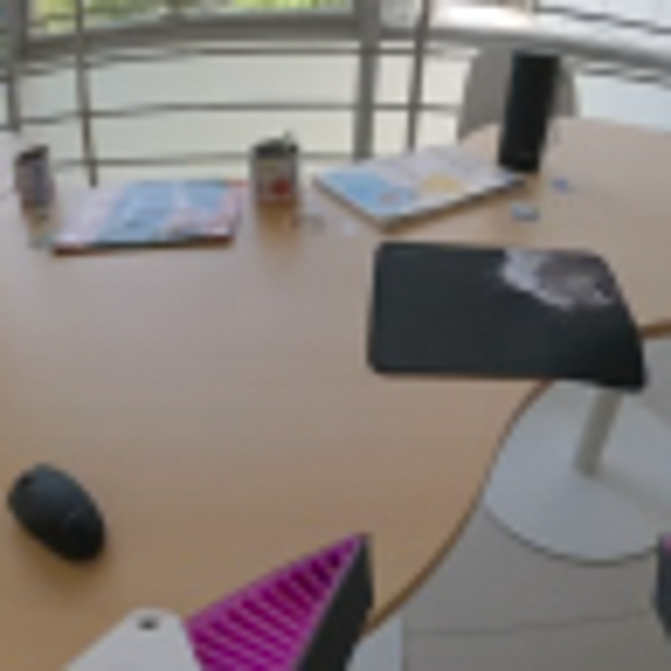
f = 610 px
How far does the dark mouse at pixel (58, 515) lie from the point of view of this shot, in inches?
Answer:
16.3
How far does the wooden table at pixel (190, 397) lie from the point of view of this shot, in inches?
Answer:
22.1
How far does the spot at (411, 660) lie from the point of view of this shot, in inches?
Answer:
40.8
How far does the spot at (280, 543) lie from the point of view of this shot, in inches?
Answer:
17.2
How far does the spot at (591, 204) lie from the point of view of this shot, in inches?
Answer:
34.6
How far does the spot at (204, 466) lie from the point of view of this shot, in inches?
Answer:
19.6
